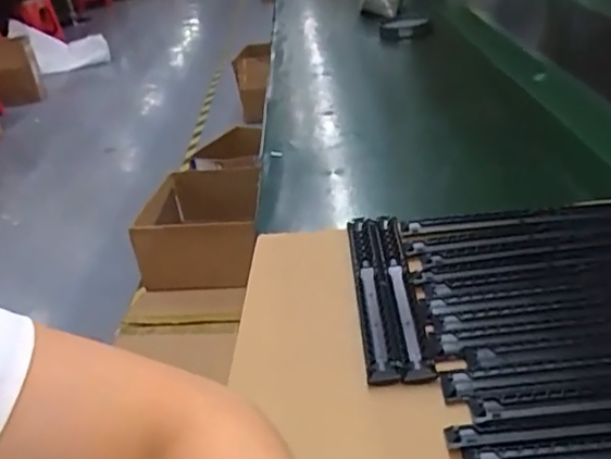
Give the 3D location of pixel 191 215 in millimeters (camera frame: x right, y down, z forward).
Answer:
(-289, -35, 1565)

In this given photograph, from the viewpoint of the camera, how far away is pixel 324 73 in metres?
2.205

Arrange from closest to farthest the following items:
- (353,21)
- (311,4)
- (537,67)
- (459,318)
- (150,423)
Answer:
(150,423), (459,318), (537,67), (353,21), (311,4)

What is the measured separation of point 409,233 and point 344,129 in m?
1.636

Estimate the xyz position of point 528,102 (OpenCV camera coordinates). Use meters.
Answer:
(0.380, -0.215, 1.044)

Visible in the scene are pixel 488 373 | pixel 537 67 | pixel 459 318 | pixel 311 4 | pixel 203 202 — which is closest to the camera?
pixel 488 373

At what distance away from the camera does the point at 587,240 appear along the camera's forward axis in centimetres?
55.6

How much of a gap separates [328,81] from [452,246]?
169.3 centimetres

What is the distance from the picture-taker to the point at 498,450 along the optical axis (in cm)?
37.7

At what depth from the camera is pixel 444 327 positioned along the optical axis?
0.483m

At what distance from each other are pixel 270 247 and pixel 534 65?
2.206ft

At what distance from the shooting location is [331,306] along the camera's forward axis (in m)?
0.642

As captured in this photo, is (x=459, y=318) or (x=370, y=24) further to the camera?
(x=370, y=24)

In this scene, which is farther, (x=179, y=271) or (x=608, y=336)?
(x=179, y=271)

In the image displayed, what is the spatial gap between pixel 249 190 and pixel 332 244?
903mm

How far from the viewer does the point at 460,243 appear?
589 millimetres

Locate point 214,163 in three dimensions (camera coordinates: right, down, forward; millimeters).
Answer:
(-257, -186, 1741)

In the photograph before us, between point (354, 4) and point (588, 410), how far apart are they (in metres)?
1.540

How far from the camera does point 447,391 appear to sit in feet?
1.418

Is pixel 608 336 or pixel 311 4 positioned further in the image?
pixel 311 4

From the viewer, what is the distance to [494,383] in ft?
1.407

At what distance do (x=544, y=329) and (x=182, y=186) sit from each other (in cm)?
128.6

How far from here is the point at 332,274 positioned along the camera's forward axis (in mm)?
632
